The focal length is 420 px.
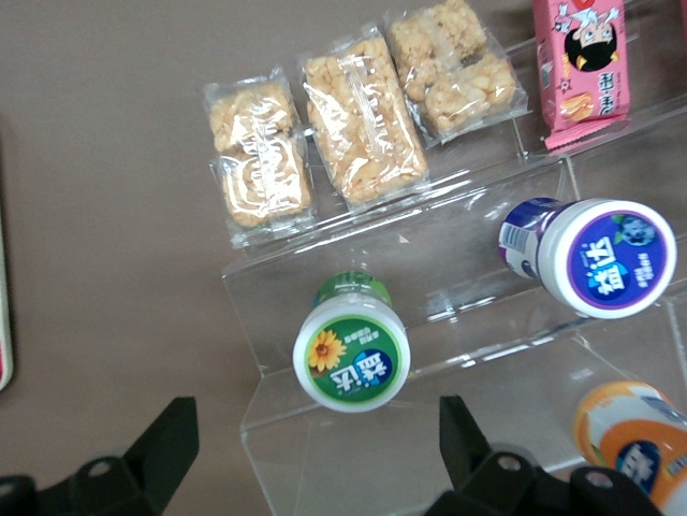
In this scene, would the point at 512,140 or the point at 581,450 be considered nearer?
the point at 581,450

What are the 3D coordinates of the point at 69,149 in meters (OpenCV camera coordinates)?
(-0.238, -0.093, 0.349)

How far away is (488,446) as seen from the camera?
0.350 feet

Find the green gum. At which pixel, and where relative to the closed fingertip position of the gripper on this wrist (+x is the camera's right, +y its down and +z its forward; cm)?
[351,346], offset (1.1, -1.3, 3.6)

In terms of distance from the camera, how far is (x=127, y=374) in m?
0.380

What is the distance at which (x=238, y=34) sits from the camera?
33.3cm

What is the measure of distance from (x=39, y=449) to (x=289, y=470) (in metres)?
0.317

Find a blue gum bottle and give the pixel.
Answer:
(589, 255)

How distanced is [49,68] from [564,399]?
17.71 inches

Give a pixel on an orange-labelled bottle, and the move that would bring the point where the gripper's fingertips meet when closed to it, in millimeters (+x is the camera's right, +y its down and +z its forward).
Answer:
[632,445], offset (133, 27, 22)

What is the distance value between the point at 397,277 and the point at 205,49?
0.247 meters

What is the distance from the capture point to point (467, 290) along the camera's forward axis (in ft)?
1.182

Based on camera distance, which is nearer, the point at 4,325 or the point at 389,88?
the point at 389,88

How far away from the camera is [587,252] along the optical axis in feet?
0.602

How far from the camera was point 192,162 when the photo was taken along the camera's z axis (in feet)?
1.146

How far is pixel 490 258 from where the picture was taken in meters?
0.355

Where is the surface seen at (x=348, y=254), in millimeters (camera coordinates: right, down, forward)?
(0, -4, 356)

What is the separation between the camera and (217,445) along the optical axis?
0.391m

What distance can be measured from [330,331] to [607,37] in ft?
0.852

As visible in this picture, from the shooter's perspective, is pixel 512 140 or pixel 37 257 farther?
pixel 37 257
